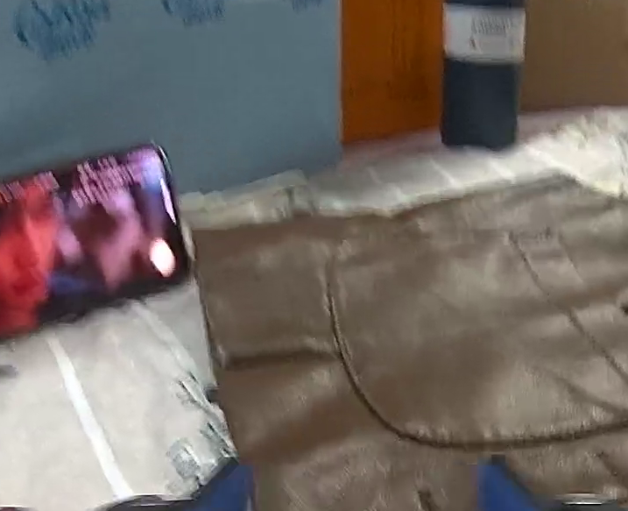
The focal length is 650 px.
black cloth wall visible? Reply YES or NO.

NO

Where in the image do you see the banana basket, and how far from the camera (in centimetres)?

not in this picture

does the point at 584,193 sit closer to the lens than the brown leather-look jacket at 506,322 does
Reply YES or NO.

NO

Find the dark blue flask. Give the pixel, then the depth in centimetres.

484,11, 47 centimetres

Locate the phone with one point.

24,257

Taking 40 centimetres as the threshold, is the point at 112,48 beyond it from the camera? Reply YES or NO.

NO

